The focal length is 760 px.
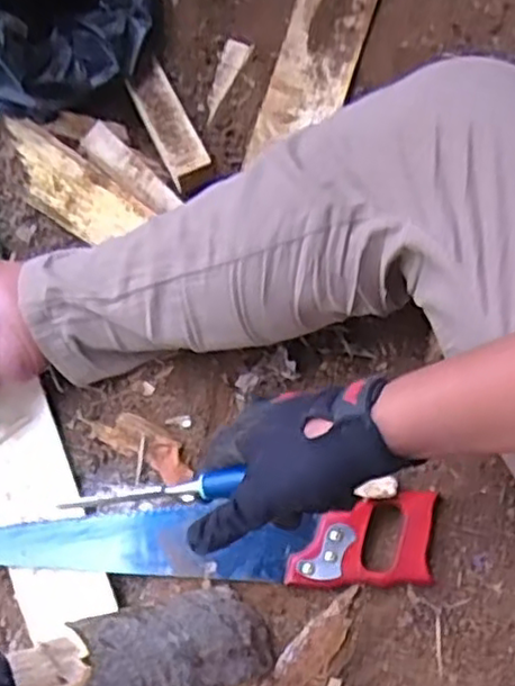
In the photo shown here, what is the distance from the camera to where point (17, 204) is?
88.1 centimetres

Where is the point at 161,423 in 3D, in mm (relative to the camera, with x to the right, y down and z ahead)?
(-95, 80, 753)

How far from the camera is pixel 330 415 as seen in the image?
0.45 meters

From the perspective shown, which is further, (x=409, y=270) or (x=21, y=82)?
(x=21, y=82)

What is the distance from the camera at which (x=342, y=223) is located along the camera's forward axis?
2.002ft

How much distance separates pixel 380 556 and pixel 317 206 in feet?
1.04

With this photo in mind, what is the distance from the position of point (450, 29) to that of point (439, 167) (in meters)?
0.37

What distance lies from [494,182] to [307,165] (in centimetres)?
15.3

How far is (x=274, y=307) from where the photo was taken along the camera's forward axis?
26.01 inches

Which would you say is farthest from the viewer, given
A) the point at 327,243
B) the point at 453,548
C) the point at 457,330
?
the point at 453,548

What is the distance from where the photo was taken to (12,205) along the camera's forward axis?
880mm

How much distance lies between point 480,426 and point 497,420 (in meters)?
0.01

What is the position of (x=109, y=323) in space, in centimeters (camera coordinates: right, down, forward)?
(-13.4, -1.6, 70.3)

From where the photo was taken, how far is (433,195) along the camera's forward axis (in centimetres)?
56.4

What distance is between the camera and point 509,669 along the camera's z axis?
0.61 meters

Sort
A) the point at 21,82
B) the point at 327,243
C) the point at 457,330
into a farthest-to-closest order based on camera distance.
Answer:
1. the point at 21,82
2. the point at 327,243
3. the point at 457,330

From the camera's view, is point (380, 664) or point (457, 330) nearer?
point (457, 330)

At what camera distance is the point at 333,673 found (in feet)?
2.09

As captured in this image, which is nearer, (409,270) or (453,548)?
(409,270)

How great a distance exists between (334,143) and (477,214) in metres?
0.14

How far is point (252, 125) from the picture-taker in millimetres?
849

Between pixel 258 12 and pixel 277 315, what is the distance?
42.9 cm

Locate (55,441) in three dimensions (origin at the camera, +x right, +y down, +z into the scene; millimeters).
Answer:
(-196, 97, 741)
